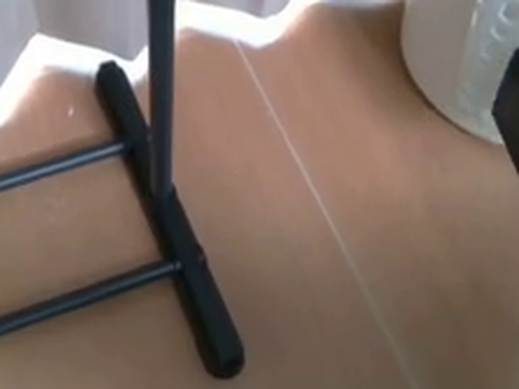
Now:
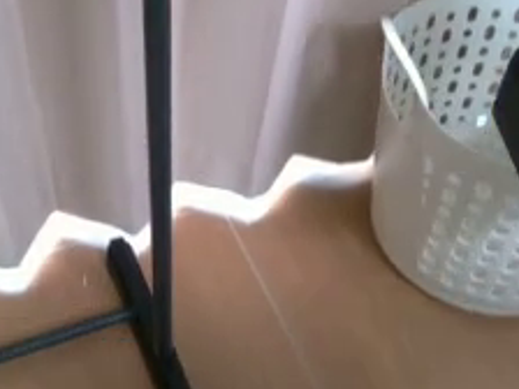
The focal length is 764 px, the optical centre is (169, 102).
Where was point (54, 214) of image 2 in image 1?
[35, 38]
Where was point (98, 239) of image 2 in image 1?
[86, 65]
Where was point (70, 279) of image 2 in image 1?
[54, 108]
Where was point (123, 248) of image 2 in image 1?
[116, 75]
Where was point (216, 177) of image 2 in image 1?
out of view
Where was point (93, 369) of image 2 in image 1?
[81, 207]
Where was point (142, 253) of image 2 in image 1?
[138, 83]
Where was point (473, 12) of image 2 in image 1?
out of view
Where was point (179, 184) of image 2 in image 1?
[182, 3]
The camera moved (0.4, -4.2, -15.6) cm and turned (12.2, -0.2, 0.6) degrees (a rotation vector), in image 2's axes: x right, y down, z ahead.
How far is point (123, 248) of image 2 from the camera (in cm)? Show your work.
In image 1: (116, 75)
Lens distortion: small
Corrected for the turn = (116, 75) rotated by (-12.2, 0.2, -0.6) degrees = (118, 240)
Disparity in y = 240 - 248 = -8 px, too small to triangulate
Depth: about 109.0 cm
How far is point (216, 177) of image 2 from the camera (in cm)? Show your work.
In image 1: out of view, so can't triangulate
Depth: about 113.9 cm
